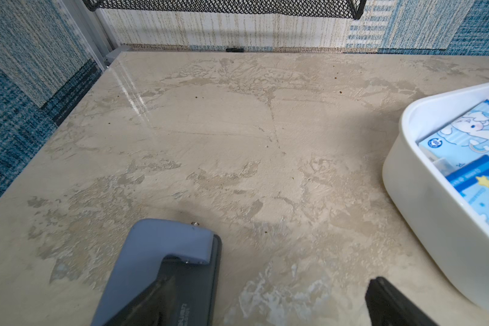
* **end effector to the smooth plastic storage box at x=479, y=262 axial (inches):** 0.8
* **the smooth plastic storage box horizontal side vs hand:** right
